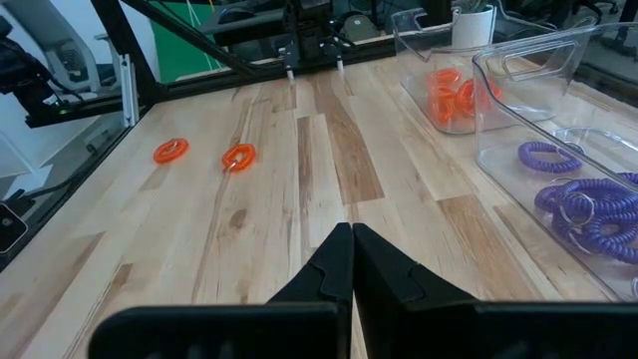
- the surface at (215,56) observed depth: 72.2 cm
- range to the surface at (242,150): 45.9 cm
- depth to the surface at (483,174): 33.5 cm
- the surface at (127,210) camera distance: 39.5 cm
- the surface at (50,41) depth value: 237.1 cm
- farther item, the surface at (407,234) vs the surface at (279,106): the surface at (279,106)
